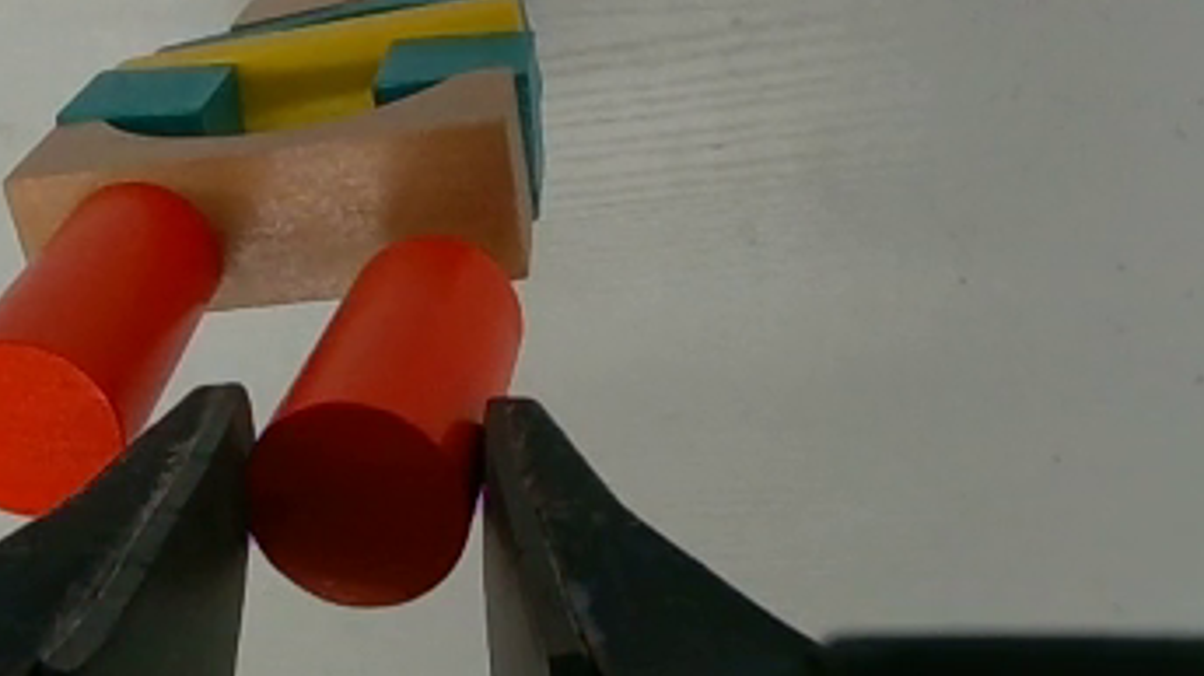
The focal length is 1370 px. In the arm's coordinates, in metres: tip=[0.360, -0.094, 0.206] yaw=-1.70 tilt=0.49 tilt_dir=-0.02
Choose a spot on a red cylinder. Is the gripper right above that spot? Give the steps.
Red cylinder: at (64, 366)
Where the gripper would land: (369, 419)
Offset right in the picture ≈ -0.035 m
Offset up in the picture ≈ 0.004 m
Picture right, in the arm's axes = (cos(yaw), sin(yaw)) = (cos(-1.70), sin(-1.70)) = (-0.129, -0.992)
Picture up, in the arm's axes = (-sin(yaw), cos(yaw)) = (0.992, -0.129)
Move = offset right * picture right + offset up * picture up = -0.035 * (-0.129, -0.992) + 0.004 * (0.992, -0.129) = (0.008, 0.034) m
New position = tip + move = (0.360, -0.094) + (0.008, 0.034) = (0.368, -0.060) m
Length of the move = sqrt(0.008^2 + 0.034^2) = 0.035 m
Lined up (within 0.02 m)? 0.035 >= 0.02, so no
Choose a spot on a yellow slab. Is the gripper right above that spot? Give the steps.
Yellow slab: at (306, 75)
Where the gripper would land: (369, 419)
Offset right in the picture ≈ -0.022 m
Offset up in the picture ≈ 0.011 m
Picture right, in the arm's axes = (cos(yaw), sin(yaw)) = (cos(-1.70), sin(-1.70)) = (-0.129, -0.992)
Picture up, in the arm's axes = (-sin(yaw), cos(yaw)) = (0.992, -0.129)
Move = offset right * picture right + offset up * picture up = -0.022 * (-0.129, -0.992) + 0.011 * (0.992, -0.129) = (0.014, 0.020) m
New position = tip + move = (0.360, -0.094) + (0.014, 0.020) = (0.374, -0.074) m
Length of the move = sqrt(0.014^2 + 0.020^2) = 0.024 m
Lined up (within 0.02 m)? 0.024 >= 0.02, so no
